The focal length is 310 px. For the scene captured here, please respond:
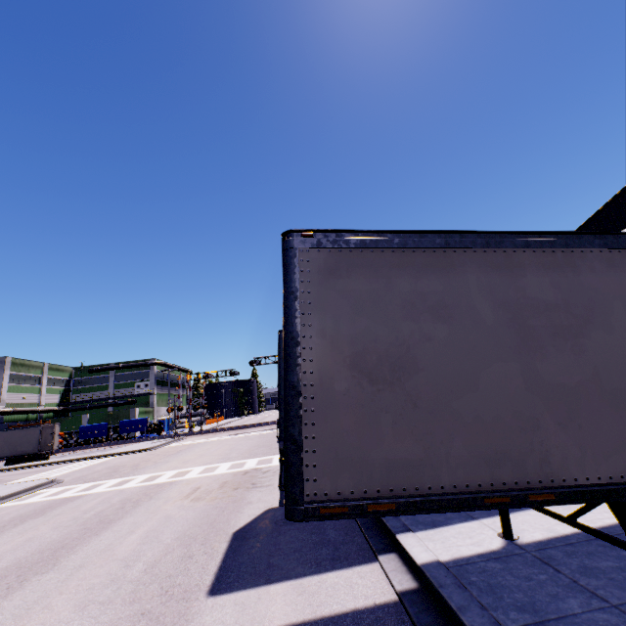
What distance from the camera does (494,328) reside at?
336cm

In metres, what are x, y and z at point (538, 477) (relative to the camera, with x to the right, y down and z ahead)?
(2.14, 1.57, 2.97)

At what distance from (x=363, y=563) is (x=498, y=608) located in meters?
2.36

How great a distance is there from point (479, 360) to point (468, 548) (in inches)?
141

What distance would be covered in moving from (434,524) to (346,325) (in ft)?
16.2

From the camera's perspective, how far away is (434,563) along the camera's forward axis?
4.50m

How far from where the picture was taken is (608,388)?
327 centimetres

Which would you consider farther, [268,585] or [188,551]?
[188,551]

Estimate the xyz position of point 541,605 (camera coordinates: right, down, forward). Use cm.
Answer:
(253, 324, 347)

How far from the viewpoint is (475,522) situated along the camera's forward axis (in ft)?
18.6

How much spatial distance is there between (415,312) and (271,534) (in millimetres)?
6468

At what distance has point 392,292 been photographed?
11.1 feet

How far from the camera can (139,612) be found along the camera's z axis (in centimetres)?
476

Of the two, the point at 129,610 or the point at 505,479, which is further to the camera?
the point at 129,610

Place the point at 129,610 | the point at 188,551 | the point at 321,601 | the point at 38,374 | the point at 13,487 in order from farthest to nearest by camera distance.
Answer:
the point at 38,374 > the point at 13,487 > the point at 188,551 > the point at 129,610 > the point at 321,601

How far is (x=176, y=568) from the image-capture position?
19.6 feet

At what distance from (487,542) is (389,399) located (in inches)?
153

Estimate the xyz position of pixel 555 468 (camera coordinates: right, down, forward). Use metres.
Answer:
(2.33, 1.49, 3.01)

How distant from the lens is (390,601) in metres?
4.28

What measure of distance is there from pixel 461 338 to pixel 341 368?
1.32 metres

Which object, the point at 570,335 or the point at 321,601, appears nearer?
the point at 570,335

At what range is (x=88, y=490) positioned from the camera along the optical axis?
48.1ft

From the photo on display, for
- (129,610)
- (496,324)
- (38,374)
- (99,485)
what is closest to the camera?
(496,324)
